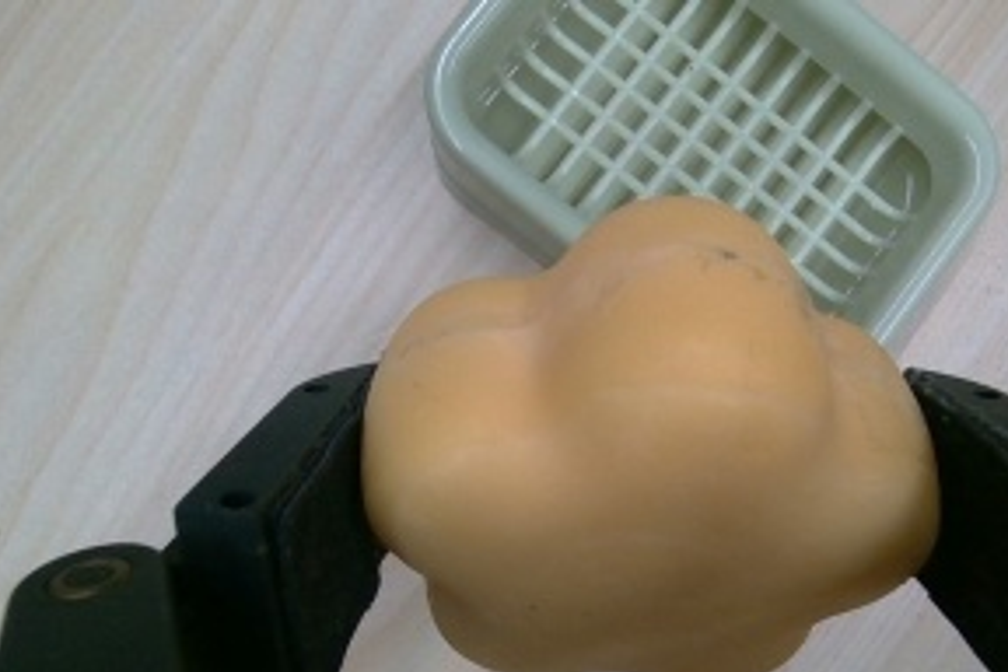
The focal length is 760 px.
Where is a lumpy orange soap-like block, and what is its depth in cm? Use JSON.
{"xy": [649, 463], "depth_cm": 7.0}
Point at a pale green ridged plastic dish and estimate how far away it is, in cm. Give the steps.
Position in the image: (757, 103)
Edge pixels: (431, 65), (984, 204)
Size in pixels = sqrt((984 - 431)^2 + (204 - 65)^2) = 570 px
Actual size: about 12.8 cm
Distance from the camera = focal length * actual size / size in pixels = 760 * 12.8 / 570 = 17.1 cm
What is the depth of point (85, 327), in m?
0.190
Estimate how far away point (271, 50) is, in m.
0.194
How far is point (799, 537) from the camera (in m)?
0.077
